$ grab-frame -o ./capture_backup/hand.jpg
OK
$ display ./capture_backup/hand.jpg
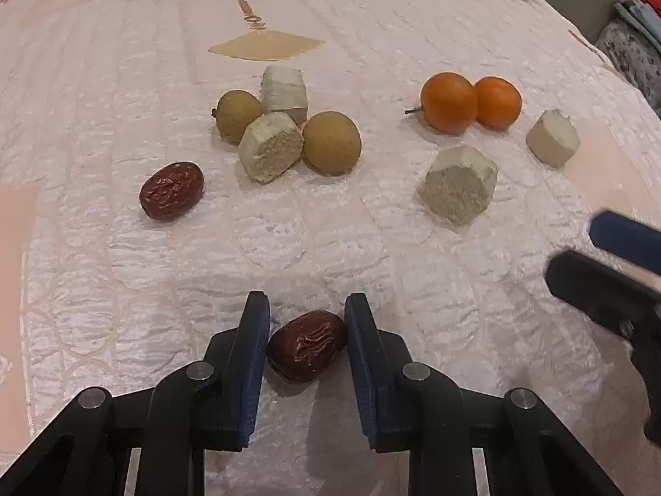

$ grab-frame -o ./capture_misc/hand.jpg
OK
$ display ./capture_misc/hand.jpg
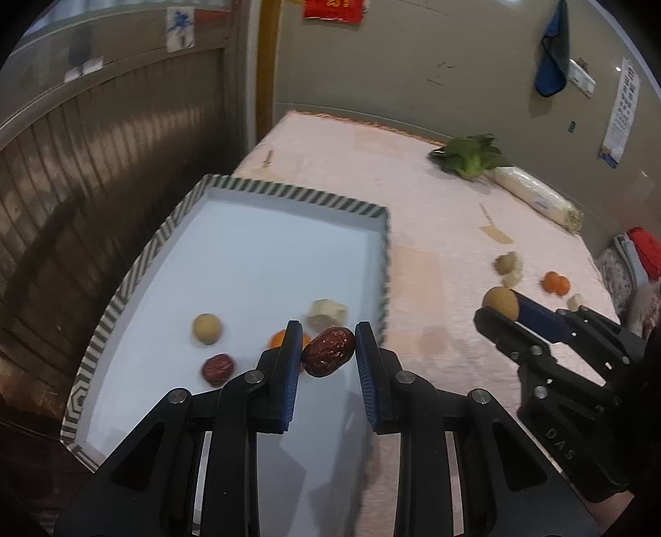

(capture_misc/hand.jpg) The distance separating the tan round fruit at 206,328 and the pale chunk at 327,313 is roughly 0.096 m.
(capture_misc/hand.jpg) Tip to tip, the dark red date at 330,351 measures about 0.028 m.
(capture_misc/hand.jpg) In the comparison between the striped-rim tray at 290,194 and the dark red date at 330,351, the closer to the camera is the dark red date.
